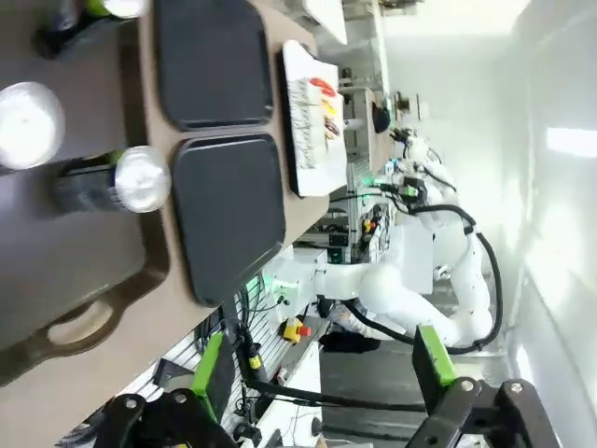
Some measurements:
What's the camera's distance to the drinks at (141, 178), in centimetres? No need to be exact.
The drinks at (141, 178) sits about 23 cm away.
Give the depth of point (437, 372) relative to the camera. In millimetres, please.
It's roughly 96 mm from the lens.
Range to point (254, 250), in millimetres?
The camera is 672 mm from point (254, 250).
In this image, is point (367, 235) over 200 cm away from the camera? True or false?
True
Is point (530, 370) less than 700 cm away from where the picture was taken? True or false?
True
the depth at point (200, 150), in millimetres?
Approximately 484 mm.
